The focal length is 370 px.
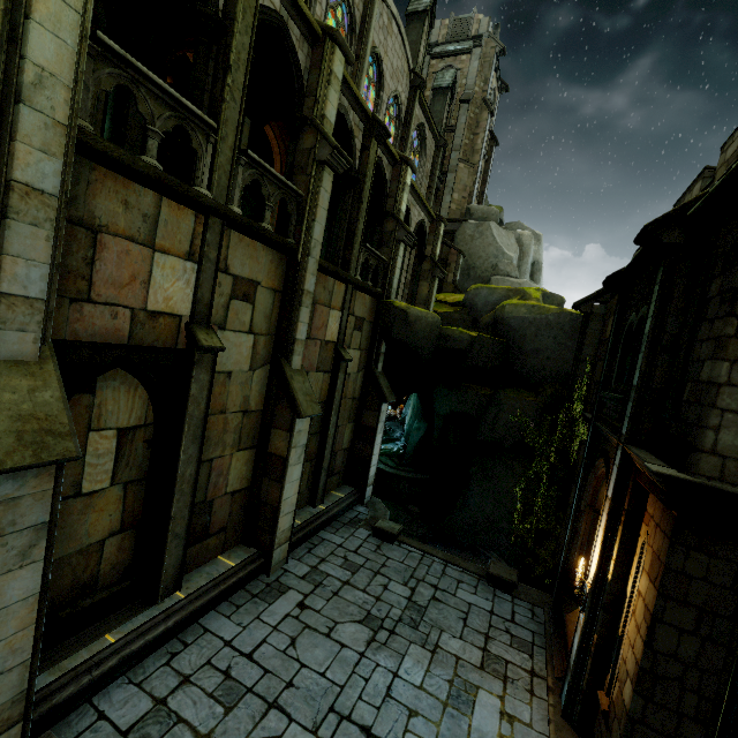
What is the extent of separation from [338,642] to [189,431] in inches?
222

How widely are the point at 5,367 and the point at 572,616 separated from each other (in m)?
12.3

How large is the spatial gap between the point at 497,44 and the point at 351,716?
4019 centimetres

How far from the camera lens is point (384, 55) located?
59.7 feet

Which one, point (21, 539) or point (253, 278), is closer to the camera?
point (21, 539)

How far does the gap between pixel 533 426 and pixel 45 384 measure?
16.4 m

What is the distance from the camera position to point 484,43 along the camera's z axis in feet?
96.0

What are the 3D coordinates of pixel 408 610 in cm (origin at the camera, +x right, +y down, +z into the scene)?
(103, 626, 955)

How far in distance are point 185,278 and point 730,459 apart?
29.8 ft

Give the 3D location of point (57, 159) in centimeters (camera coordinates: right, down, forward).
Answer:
(-392, -263, 464)

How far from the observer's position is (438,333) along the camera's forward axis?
665 inches

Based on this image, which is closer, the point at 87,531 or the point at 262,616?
the point at 87,531

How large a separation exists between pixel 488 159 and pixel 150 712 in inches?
1542

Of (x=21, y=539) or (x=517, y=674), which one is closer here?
(x=21, y=539)

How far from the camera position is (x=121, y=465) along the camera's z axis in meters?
6.69

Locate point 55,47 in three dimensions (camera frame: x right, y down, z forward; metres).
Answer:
(-3.76, -3.86, 4.43)

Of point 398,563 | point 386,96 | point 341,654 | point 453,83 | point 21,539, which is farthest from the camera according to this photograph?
point 453,83

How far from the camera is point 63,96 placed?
4.58 meters

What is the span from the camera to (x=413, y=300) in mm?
20828

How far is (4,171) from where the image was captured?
168 inches

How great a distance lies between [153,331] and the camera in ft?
22.2

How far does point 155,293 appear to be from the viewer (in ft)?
21.8

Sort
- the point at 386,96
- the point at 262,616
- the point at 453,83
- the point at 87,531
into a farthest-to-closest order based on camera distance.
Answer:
the point at 453,83 → the point at 386,96 → the point at 262,616 → the point at 87,531
